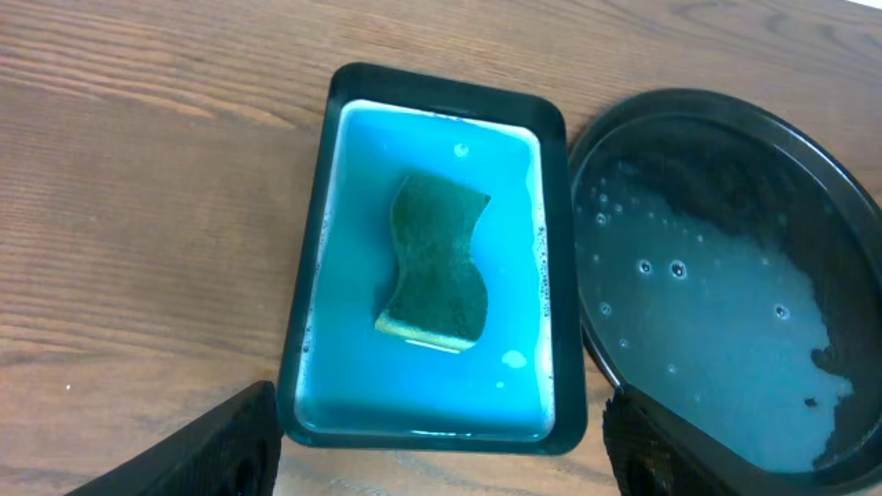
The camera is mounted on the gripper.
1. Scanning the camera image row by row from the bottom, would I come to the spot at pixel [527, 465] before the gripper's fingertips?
yes
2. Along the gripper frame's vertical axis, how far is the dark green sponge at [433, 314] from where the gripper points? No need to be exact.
91mm down
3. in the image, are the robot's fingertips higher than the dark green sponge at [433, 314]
no
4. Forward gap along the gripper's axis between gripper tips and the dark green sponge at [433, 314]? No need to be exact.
~167mm
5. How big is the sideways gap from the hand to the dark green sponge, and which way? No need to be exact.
7mm left
